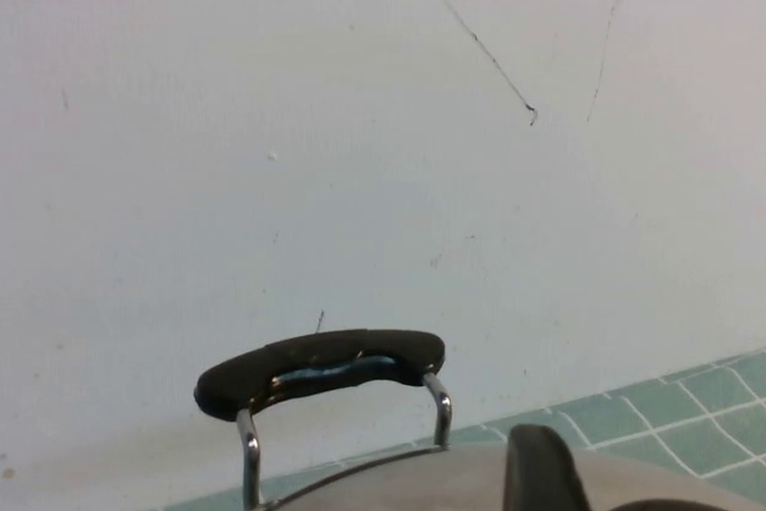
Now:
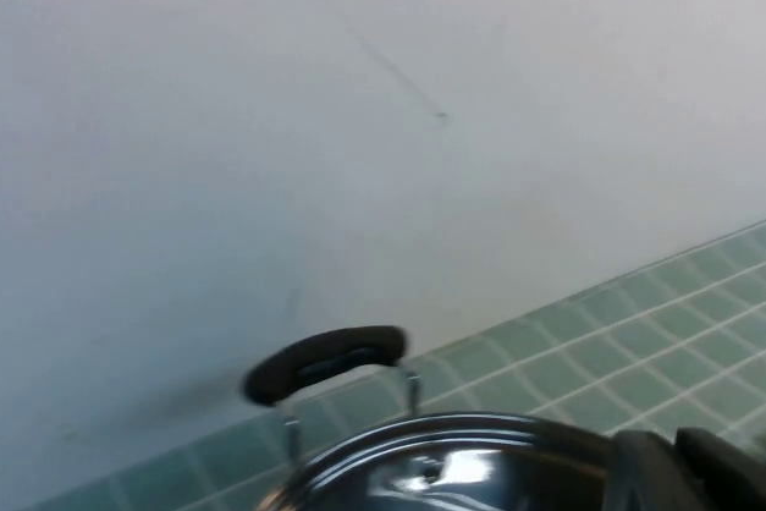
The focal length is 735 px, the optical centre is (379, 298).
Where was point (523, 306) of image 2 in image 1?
[606, 376]
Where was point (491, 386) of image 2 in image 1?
hidden
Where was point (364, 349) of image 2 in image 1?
[382, 357]
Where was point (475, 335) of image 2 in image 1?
[545, 408]
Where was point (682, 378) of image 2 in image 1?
out of view
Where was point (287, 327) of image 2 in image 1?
hidden
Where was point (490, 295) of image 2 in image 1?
[565, 356]
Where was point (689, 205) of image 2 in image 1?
out of view
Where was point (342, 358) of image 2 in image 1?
[348, 366]
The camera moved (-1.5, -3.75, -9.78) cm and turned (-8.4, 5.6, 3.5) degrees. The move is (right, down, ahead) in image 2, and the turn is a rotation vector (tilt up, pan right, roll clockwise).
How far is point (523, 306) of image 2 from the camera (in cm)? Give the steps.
Same point in image 1: (606, 376)
Lens distortion: small
With the camera's turn undone = (606, 376) rotated by (8.4, -5.6, -3.5) degrees = (530, 256)
Shift in y = 256 - 306 = -50 px
Pixels from centre = 256 - 298 = -42 px
Depth = (focal length * move down - pixels from centre * move ahead) / shift = (735 * (-3.75) - (-42) * (-9.78)) / (-50) = (-2756.25 - 410.76) / (-50) = -3167.01 / (-50) = 63.3 cm
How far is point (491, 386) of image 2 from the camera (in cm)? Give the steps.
Same point in image 1: hidden, so can't triangulate
Estimated depth: about 57.9 cm
